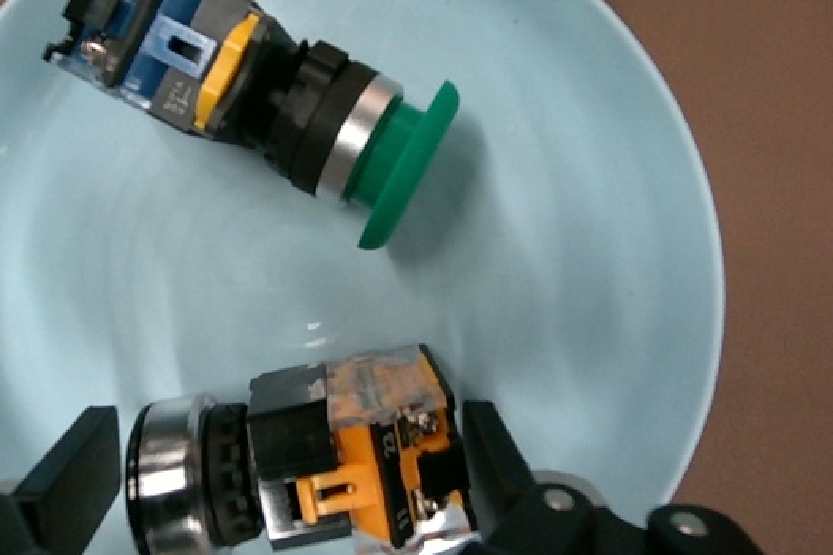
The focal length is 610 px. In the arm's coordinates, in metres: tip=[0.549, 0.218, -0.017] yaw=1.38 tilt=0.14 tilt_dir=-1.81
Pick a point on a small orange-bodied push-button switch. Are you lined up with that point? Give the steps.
Small orange-bodied push-button switch: pixel (312, 465)
Going straight down, the gripper lands at: (293, 418)
Error right in the image ≈ 0.013 m
Error up in the image ≈ 0.012 m (measured in the arm's xy plane; from this camera angle, the point appears below the landing spot)
Image right, in the arm's axes = (cos(yaw), sin(yaw)) = (cos(1.38), sin(1.38)) = (0.190, 0.982)
Image up, in the arm's axes = (-sin(yaw), cos(yaw)) = (-0.982, 0.190)
Move = error right · image right + error up · image up = 0.013 · (0.190, 0.982) + 0.012 · (-0.982, 0.190) = (-0.009, 0.015) m
Goal = tip + move = (0.549, 0.218) + (-0.009, 0.015) = (0.540, 0.233) m
Length of the move = √((-0.009)² + 0.015²) = 0.017 m
Lined up (within 0.02 m)? 0.017 < 0.02, so yes
